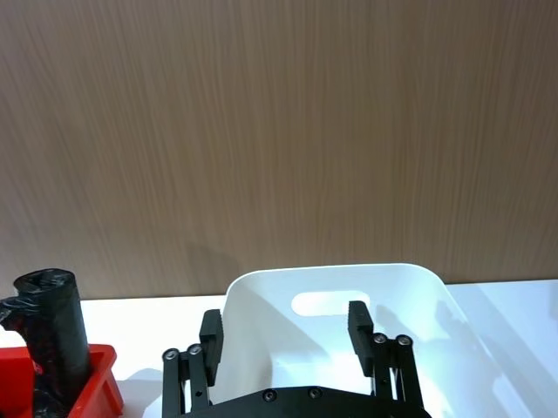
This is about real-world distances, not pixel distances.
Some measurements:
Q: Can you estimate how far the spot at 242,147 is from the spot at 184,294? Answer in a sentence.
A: I get 24.3 cm.
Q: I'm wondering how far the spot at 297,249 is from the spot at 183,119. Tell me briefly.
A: 21.7 cm or so.
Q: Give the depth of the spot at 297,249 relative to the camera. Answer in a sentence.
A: The spot at 297,249 sits about 46.0 cm away.
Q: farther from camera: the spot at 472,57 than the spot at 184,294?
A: No
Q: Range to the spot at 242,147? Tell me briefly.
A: Close to 40.3 cm.
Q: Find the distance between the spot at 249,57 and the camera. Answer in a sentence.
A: It's about 36.0 cm away.
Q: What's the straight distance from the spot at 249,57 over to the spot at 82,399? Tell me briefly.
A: Estimated: 35.2 cm.
